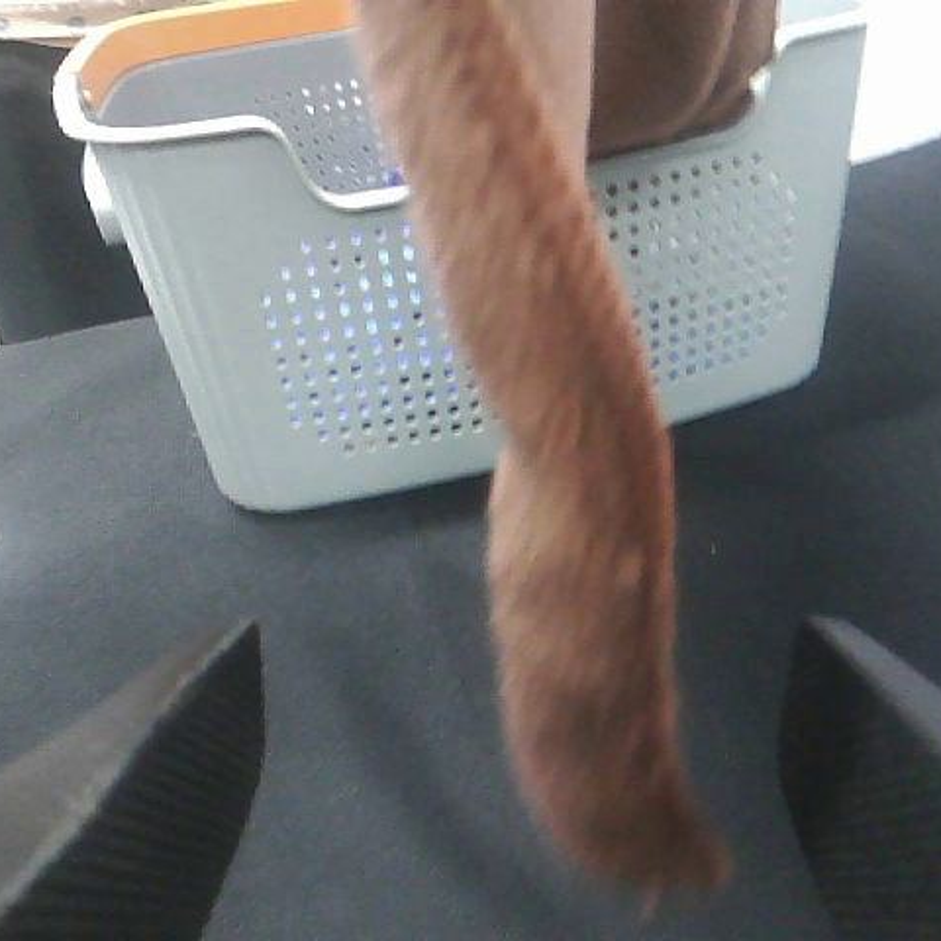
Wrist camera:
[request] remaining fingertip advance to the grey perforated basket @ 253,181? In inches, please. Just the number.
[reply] 8.1
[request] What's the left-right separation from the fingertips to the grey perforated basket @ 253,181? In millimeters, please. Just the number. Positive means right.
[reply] -77
